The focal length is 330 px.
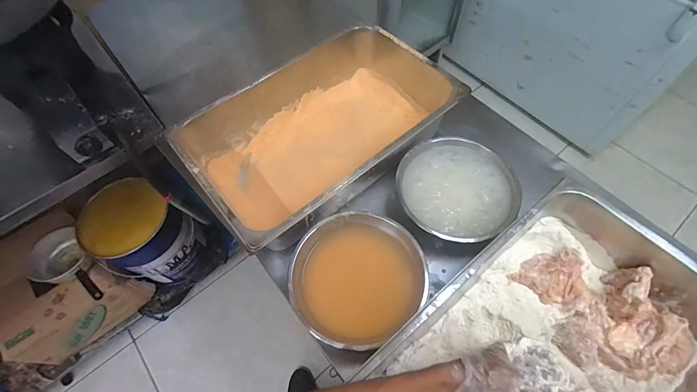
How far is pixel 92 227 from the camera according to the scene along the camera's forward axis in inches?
44.30

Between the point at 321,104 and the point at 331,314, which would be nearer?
the point at 331,314

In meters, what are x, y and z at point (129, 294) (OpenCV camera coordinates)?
(-0.766, 0.344, 1.165)

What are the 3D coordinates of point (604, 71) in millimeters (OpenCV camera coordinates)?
(1159, -563, 1513)

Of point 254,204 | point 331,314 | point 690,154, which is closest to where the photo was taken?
point 331,314

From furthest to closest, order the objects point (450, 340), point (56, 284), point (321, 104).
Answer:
point (56, 284) > point (321, 104) > point (450, 340)

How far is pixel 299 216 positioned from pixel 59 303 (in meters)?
1.03

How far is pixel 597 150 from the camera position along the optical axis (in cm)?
171.8

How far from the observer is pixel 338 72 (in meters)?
0.84

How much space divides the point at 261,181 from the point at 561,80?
66.19 inches

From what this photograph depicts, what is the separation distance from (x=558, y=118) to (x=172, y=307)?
2.10 meters

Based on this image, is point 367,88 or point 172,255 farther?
point 172,255

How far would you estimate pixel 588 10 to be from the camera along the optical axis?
56.23 inches

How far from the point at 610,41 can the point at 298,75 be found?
1.46 m

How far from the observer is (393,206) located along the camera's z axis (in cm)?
72.4

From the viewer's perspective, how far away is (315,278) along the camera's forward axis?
24.43 inches

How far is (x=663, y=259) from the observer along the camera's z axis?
0.54 meters

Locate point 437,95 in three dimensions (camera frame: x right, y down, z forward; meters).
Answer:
(0.191, -0.217, 0.718)

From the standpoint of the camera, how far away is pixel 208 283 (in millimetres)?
1400

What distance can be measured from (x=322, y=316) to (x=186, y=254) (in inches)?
32.80

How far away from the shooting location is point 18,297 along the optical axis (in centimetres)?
118.3

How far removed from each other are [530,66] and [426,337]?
68.21 inches

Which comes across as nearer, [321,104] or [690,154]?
[321,104]
